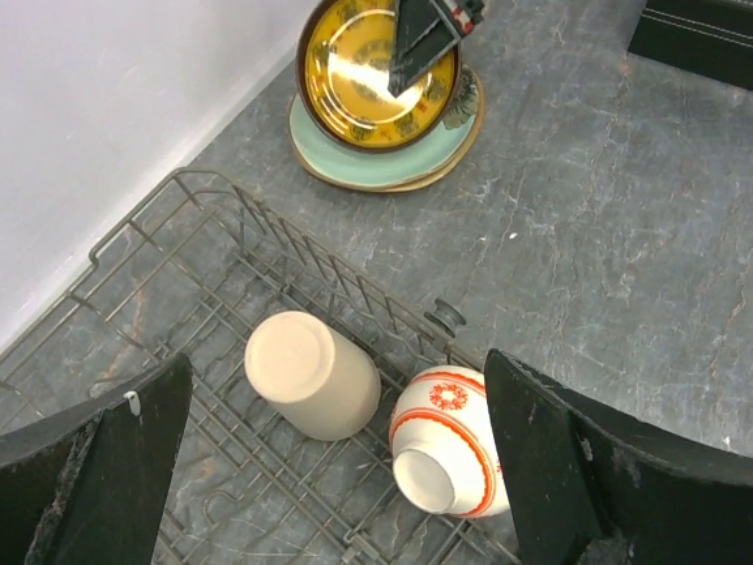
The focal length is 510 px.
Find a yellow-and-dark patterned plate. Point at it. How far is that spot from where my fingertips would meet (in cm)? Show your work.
Where the fingertips would meet: pixel (337, 366), depth ≈ 14.9 cm
Yellow-and-dark patterned plate: pixel (345, 48), depth ≈ 49.3 cm
Ahead = object depth - fingertip depth = 49.3 - 14.9 = 34.4 cm
Right of the fingertips ≈ 0.4 cm
Down from the fingertips ≈ -26.4 cm
Distance = √(ahead² + right² + down²) = √(34.4² + 0.4² + (-26.4)²) = 43.4 cm
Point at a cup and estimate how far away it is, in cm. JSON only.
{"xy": [313, 375], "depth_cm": 31.8}
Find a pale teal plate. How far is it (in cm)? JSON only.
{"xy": [342, 166], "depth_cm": 51.2}
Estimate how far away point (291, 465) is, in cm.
44.0
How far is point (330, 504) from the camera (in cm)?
42.1
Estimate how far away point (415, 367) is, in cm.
45.2
